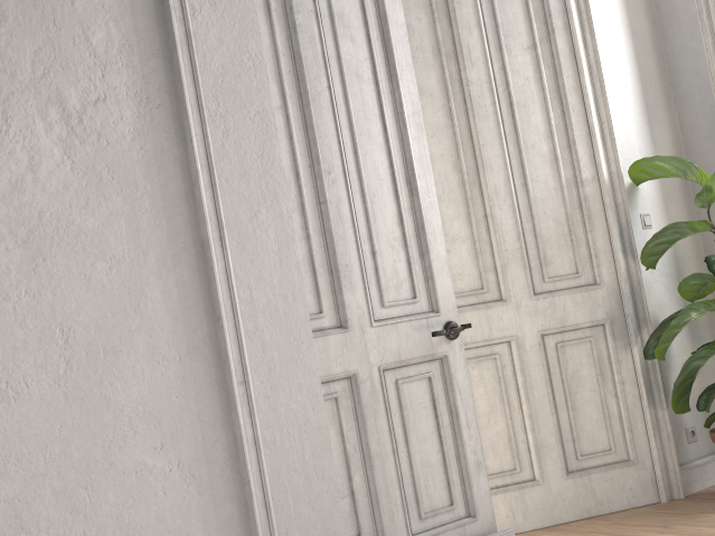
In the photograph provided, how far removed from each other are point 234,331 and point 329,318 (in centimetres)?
47

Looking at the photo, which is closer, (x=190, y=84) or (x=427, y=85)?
(x=190, y=84)

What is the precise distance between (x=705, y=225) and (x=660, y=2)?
1.35m

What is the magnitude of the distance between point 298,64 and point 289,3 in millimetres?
244

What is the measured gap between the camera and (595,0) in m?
5.13

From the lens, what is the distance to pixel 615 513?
15.7 feet

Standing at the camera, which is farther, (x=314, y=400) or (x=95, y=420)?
(x=314, y=400)

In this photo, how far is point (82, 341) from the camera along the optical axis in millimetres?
3149

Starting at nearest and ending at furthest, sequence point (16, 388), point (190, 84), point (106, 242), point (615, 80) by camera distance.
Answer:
point (16, 388) → point (106, 242) → point (190, 84) → point (615, 80)

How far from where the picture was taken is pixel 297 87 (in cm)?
391

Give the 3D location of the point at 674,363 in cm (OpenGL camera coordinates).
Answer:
(156, -47, -507)

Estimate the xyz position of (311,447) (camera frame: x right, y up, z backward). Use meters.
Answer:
(-0.17, -0.66, -3.64)

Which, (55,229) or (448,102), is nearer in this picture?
(55,229)

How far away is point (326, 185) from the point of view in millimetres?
3901

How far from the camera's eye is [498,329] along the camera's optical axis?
4.72m

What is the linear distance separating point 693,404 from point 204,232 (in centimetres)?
287

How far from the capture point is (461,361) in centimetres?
421

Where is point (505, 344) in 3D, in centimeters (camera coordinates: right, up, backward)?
(69, -36, -475)

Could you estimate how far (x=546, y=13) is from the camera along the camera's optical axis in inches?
196

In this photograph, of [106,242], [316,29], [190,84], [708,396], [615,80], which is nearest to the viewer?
[106,242]

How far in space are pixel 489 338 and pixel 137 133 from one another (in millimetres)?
2063

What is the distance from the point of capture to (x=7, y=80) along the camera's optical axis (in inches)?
123

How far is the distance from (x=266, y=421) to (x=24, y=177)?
3.94 feet
